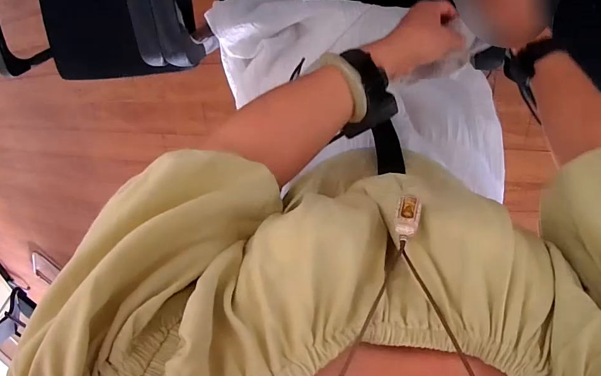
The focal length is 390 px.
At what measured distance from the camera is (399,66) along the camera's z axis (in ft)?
1.205

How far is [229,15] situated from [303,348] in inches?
26.90

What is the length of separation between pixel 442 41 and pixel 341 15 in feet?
1.050

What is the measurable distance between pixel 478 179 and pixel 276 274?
1.372ft

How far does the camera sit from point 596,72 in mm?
528

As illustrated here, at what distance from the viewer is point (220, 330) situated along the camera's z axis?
0.169 meters

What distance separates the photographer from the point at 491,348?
6.33 inches

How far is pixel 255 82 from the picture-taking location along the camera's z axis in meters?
0.752

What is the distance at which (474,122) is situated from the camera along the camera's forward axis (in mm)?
589

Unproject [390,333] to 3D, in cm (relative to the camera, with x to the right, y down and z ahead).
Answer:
(4.3, 7.2, 17.8)

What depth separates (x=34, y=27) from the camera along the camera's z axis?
1.304m

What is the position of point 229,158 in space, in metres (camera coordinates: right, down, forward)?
(-0.049, -0.020, 0.266)

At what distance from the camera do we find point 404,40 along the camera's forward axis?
1.189 feet

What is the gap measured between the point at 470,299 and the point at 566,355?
6.1 centimetres

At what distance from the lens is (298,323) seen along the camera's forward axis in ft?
0.573

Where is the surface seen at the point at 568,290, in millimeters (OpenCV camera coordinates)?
(143, 60, 169)
